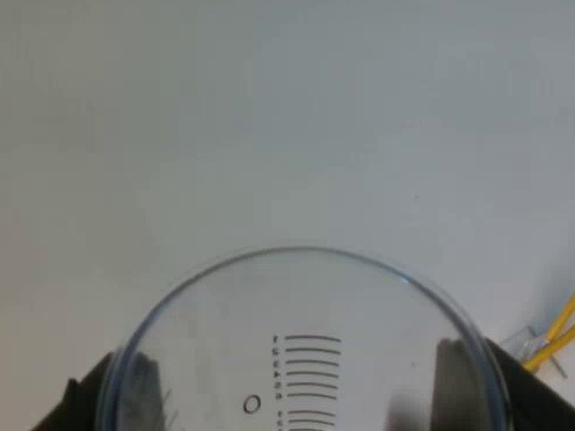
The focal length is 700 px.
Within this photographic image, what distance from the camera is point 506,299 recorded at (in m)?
0.885

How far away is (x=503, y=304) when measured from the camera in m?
0.885

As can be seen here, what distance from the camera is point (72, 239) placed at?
33.86 inches

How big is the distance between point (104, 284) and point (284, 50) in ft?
1.214

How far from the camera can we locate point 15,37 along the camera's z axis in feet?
2.771

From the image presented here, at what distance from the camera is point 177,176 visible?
34.64 inches

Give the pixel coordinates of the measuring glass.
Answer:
(305, 297)

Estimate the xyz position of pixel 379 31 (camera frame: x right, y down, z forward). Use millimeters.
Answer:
(118, -235, 916)

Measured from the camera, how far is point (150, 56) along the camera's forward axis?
2.849ft

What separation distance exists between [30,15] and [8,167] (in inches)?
7.14

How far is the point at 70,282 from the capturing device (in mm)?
861

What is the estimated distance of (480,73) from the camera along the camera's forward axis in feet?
3.009

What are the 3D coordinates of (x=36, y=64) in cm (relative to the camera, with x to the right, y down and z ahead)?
(-29.9, -18.0, 84.8)

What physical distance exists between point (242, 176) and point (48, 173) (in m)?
0.236

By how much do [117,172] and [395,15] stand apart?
1.330ft
